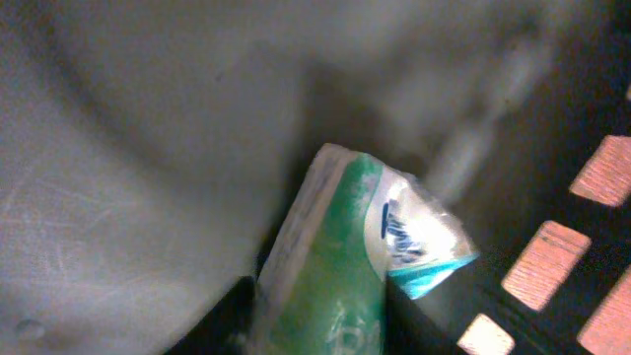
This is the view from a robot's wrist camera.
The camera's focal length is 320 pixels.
Depth-wise, the surface at x=511, y=222 or the surface at x=372, y=315: which comes first? Return JSON.

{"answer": "surface at x=372, y=315"}

From the camera's point of view, is the surface at x=182, y=73 more than 6 centimeters away? Return JSON.

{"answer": true}

If I'm looking through this camera, how far away is the surface at x=122, y=178? (in cm) Return JSON.

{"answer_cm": 7.9}

the camera and the surface at x=165, y=21 more than 10 centimeters apart? Return JSON.

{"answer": false}

How far is the surface at x=188, y=211 from me, looking through this camera? (in cm) Return JSON.

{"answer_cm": 8.6}

